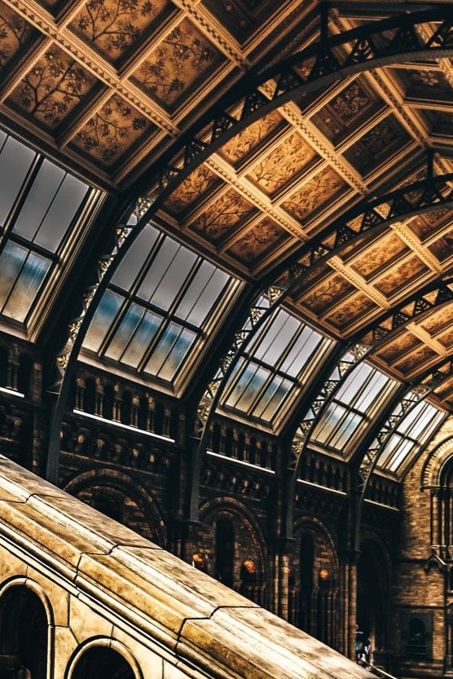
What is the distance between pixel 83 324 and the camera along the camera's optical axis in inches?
556

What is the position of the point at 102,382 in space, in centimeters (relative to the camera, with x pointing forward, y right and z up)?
(1559, -245, -89)

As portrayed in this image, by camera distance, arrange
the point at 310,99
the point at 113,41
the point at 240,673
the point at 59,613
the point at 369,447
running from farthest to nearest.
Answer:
the point at 369,447 > the point at 310,99 > the point at 113,41 > the point at 59,613 > the point at 240,673

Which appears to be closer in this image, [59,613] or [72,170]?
[59,613]

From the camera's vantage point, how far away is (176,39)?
12.9m

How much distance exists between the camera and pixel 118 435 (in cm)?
1564

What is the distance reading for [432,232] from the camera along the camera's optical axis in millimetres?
19817

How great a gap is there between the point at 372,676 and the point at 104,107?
39.8 ft

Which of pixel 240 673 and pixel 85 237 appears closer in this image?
pixel 240 673

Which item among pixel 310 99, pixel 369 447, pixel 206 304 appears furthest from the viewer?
pixel 369 447

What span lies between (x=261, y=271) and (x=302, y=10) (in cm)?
548

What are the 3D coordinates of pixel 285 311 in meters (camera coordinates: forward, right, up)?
(19.51, 1.32, 0.51)

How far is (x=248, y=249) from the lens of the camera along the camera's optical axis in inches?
676

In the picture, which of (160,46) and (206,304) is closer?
(160,46)

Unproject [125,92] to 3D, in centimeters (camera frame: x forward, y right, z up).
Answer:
(1304, -161, 361)

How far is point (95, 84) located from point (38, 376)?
472 centimetres

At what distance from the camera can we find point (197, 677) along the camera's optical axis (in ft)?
6.25

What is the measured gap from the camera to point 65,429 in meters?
14.6

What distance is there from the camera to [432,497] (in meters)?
29.3

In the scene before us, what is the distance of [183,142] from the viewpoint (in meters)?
13.9

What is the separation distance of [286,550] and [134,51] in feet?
41.6

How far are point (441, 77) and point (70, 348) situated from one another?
7.53 meters

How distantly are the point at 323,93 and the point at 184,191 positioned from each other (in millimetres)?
2783
